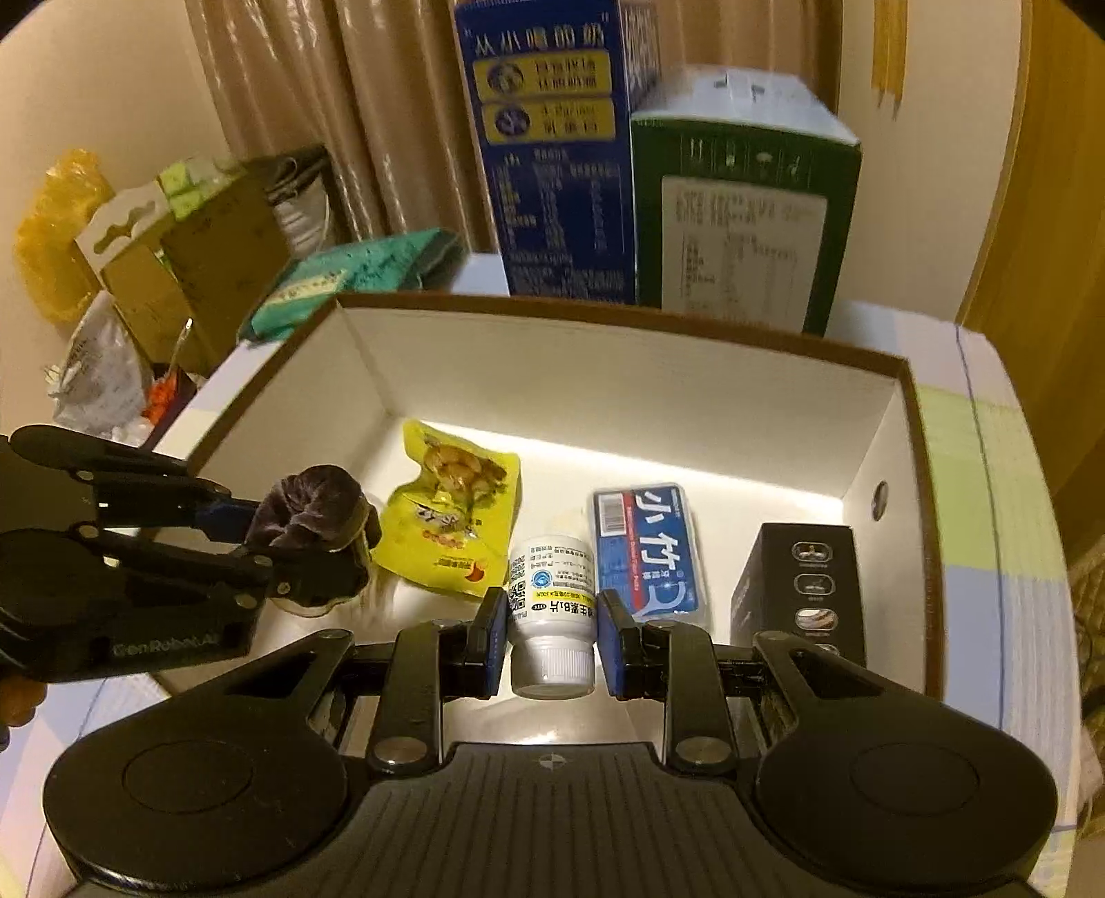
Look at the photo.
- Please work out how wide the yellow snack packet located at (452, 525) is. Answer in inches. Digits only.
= 3
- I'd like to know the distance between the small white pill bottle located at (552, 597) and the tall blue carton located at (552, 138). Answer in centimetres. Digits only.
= 25
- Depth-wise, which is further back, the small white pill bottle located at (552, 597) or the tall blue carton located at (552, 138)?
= tall blue carton
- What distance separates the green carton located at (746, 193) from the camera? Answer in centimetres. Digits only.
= 23
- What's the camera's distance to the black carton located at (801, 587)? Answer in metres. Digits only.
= 0.19
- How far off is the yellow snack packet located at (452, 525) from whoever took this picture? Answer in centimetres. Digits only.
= 30
